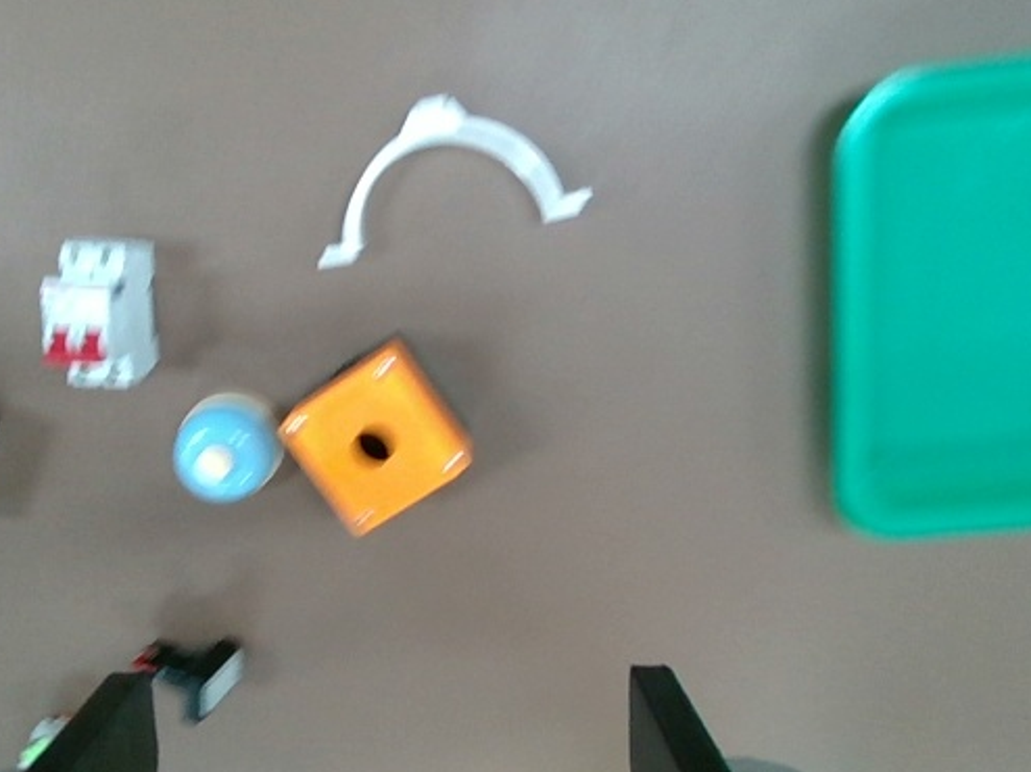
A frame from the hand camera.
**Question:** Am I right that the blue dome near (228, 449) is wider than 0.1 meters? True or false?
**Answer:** false

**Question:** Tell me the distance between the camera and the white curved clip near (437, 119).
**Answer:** 0.44 meters

